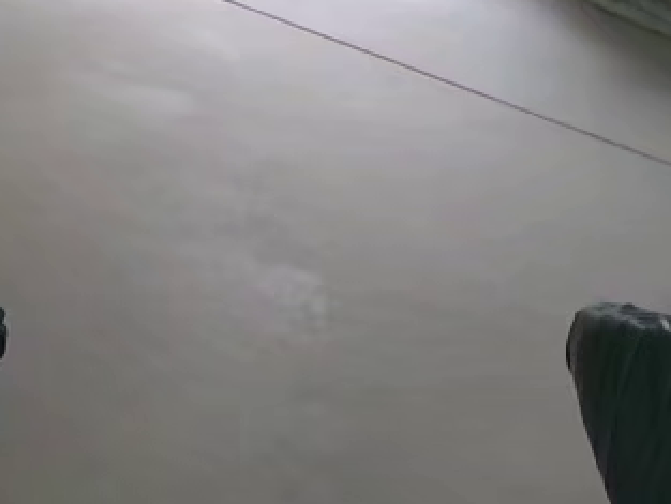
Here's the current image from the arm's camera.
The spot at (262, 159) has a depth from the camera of 11 inches.
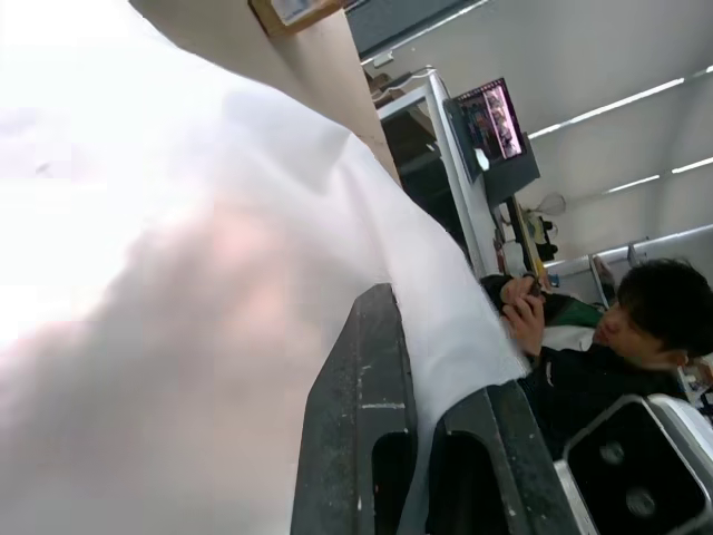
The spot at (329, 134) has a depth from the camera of 5 inches.
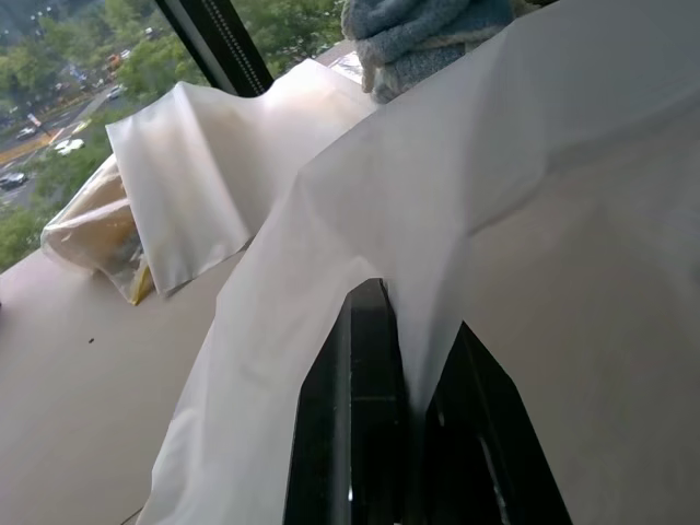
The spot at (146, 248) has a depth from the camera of 14 inches.
